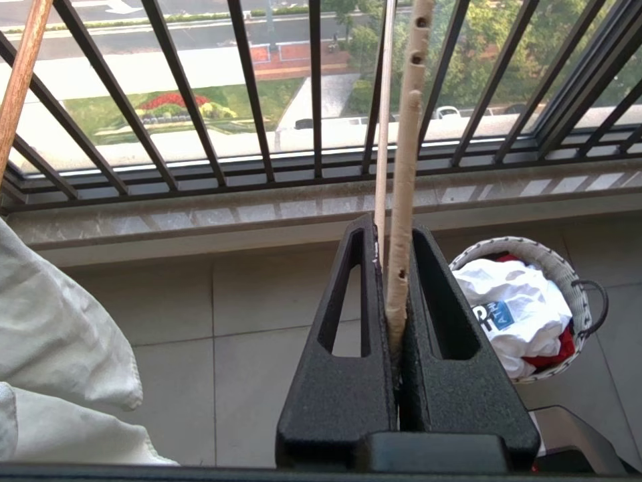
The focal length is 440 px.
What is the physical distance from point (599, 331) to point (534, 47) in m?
0.94

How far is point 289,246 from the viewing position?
138.0 centimetres

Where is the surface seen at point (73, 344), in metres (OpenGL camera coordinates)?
(-0.357, -0.150, -0.645)

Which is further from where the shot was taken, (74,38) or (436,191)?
(436,191)

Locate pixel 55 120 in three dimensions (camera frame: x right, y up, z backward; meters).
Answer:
(-0.545, 0.249, -0.925)

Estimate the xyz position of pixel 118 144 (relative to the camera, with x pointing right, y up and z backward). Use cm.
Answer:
(-46.9, 22.3, -103.5)

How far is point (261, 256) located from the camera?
1411 mm

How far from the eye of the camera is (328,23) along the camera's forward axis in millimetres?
758

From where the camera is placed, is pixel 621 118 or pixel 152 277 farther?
pixel 152 277

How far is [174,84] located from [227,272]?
26.19 inches

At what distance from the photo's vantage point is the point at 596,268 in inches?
54.98

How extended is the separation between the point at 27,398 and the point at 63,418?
0.05 m

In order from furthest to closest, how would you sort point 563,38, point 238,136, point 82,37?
point 238,136, point 563,38, point 82,37

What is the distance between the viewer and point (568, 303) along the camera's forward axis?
1.06m

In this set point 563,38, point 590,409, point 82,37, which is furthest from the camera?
point 590,409

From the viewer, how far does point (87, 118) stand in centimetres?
93.4

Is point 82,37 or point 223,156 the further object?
point 223,156

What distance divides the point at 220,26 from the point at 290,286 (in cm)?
81.7

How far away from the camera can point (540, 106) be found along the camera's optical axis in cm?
107.7

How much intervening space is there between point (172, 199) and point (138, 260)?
28.4 centimetres

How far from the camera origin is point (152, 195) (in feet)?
3.74

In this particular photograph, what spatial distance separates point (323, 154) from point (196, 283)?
22.80 inches

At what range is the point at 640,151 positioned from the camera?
3.937 feet
